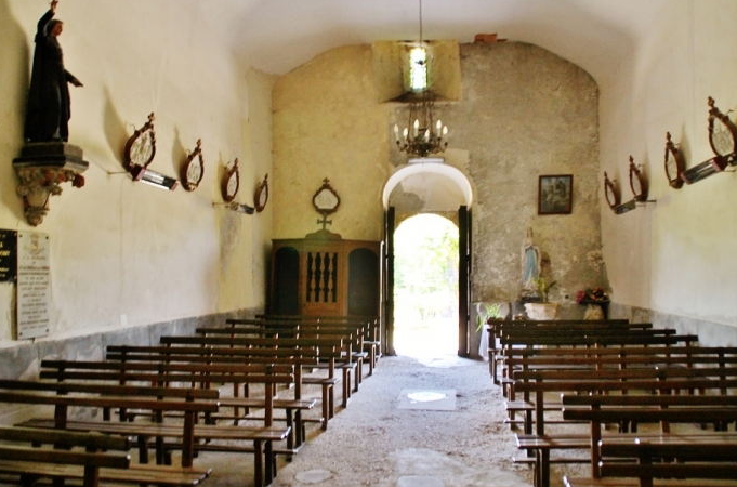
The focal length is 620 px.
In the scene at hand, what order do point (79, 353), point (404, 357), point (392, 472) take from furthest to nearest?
point (404, 357) > point (79, 353) > point (392, 472)

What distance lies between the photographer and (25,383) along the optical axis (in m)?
3.72

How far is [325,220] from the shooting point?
36.3 feet

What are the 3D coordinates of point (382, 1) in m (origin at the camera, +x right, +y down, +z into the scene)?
(0.22, -3.79, 9.61)

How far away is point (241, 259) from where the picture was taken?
373 inches

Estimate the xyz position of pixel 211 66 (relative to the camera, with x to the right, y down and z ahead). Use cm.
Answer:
(-216, -244, 847)

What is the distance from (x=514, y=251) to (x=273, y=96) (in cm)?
517

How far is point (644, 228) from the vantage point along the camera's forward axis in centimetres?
853

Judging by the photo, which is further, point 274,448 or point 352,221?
point 352,221

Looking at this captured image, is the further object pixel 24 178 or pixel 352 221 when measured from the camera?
pixel 352 221

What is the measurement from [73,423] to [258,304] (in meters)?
6.09

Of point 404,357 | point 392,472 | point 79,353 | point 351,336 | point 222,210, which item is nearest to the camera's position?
point 392,472

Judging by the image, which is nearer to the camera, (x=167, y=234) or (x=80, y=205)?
(x=80, y=205)

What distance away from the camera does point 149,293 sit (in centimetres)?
664

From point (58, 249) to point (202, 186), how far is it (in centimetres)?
309

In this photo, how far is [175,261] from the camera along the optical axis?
7.22 metres

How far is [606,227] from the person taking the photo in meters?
10.3

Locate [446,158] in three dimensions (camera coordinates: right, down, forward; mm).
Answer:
(1387, -1512, 10950)

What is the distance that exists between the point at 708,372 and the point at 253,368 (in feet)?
10.7

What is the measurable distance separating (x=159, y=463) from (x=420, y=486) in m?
1.69

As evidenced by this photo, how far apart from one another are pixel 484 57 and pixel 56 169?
8.21 meters

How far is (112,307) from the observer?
5915 mm

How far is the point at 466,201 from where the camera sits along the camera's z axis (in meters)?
11.8
